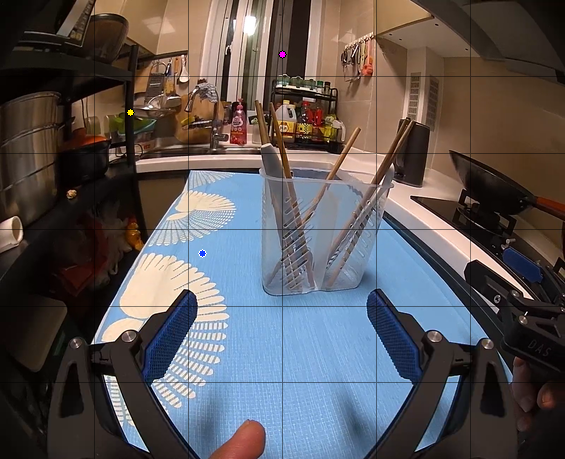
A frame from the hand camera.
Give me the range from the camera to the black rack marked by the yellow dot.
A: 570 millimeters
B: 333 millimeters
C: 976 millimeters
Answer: A: 570 millimeters
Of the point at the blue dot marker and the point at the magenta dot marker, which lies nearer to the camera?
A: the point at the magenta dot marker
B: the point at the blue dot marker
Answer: B: the point at the blue dot marker
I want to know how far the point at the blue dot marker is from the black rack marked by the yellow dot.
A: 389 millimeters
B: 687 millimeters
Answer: B: 687 millimeters
